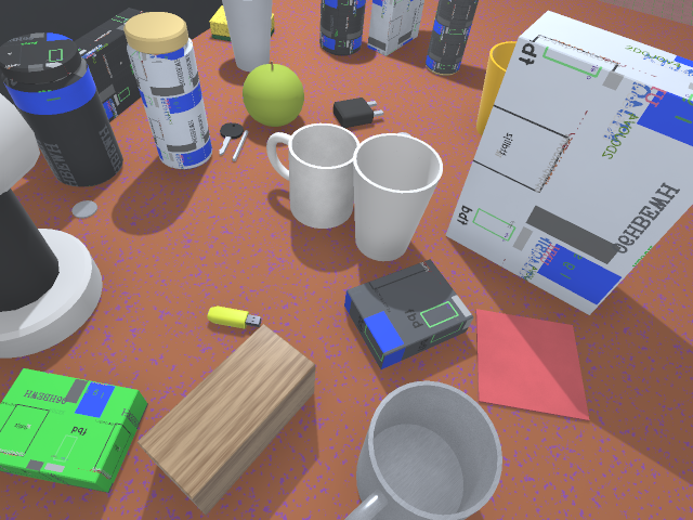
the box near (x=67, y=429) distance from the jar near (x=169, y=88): 313 mm
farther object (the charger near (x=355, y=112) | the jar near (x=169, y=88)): The charger
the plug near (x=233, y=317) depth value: 410 mm
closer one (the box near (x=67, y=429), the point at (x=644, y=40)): The box near (x=67, y=429)
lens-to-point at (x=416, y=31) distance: 766 mm
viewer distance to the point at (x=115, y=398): 340 mm
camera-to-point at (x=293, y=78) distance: 560 mm
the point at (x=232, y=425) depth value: 311 mm
